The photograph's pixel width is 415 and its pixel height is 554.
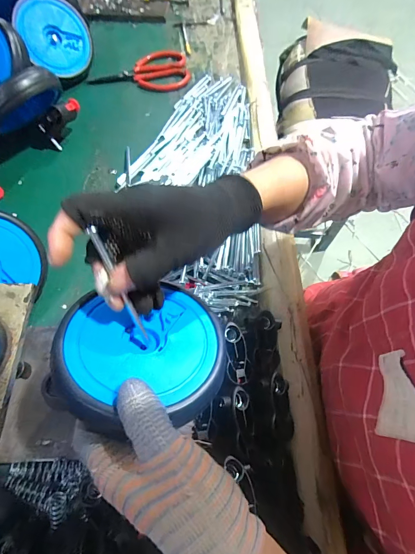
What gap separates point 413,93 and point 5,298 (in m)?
2.062

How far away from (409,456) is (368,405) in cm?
4.6

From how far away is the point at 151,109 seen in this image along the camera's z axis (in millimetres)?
572

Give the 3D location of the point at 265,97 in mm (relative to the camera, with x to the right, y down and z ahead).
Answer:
(98, -307, 542)

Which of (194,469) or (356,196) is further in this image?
(356,196)

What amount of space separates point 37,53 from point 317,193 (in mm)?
565

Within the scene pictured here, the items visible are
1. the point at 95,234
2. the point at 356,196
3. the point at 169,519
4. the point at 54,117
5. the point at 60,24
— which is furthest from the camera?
the point at 60,24

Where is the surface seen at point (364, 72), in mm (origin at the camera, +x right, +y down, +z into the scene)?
(416, -541, 841)

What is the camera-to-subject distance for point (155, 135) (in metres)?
0.551

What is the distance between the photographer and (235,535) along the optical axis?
6.78 inches

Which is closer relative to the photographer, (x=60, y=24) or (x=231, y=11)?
(x=60, y=24)

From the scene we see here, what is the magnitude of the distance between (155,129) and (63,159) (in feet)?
0.533

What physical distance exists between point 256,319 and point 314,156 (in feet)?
0.561

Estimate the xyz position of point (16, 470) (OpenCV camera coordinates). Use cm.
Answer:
(-18.9, 19.1, 31.8)

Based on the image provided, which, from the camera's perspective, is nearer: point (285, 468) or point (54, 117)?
point (285, 468)

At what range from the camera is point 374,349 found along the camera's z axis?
0.910 feet

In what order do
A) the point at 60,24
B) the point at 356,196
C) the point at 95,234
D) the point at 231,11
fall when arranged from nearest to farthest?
the point at 95,234, the point at 356,196, the point at 60,24, the point at 231,11

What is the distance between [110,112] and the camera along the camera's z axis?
1.841 ft

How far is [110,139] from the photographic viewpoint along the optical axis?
54.3 cm

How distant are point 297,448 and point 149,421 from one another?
0.632 ft

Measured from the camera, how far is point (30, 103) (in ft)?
1.598

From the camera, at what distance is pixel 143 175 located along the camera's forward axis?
488 millimetres

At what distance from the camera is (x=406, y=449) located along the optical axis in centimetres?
21.9
